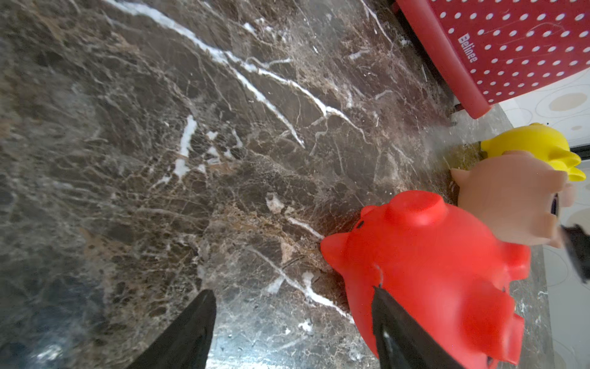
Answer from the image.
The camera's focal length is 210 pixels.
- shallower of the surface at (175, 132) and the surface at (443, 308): surface at (443, 308)
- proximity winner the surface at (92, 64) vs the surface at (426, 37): surface at (92, 64)
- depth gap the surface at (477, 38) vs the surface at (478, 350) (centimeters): 17.9
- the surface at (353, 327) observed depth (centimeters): 18.5
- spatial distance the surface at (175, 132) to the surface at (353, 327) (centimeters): 20.5
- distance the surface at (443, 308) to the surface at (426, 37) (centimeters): 33.9
